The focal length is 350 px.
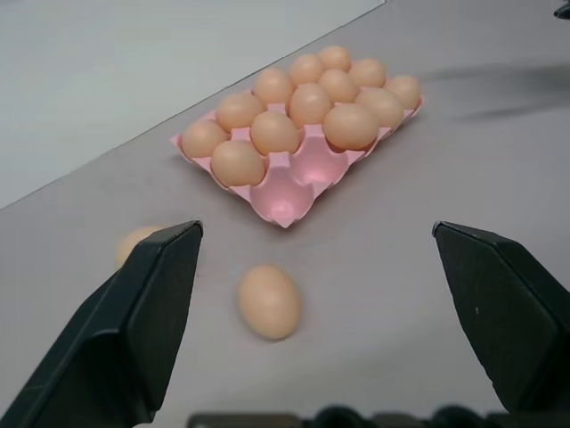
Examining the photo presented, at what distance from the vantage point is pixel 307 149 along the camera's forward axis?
11.51 inches

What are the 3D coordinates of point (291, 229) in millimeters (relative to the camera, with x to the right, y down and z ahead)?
(4, 10, 275)

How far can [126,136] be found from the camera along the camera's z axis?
330 mm

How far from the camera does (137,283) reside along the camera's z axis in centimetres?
6.5

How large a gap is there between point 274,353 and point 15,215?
22.8cm

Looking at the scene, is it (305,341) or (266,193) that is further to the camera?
(266,193)

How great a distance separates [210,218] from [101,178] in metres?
0.105

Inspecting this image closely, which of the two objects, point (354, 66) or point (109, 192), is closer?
point (109, 192)

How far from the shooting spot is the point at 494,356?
74 millimetres

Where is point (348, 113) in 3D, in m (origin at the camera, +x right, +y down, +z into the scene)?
(0.051, -0.083, 0.285)

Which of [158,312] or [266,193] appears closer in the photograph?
[158,312]

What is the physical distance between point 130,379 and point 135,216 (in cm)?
23.2

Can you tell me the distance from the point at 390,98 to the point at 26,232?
31.5 cm

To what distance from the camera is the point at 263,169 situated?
0.908 ft

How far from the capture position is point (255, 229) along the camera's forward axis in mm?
273

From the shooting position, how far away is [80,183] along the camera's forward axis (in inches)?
11.51

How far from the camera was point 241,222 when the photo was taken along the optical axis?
277 mm

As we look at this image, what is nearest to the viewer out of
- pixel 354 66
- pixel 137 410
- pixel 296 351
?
pixel 137 410

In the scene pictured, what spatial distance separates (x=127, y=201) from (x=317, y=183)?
6.05 inches

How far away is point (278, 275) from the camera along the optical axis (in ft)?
0.700

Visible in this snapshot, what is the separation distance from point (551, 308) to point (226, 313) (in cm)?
19.3

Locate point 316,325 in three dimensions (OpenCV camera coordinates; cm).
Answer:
(2.0, 7.0, 22.4)

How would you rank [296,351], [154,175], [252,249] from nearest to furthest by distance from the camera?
[296,351] < [252,249] < [154,175]
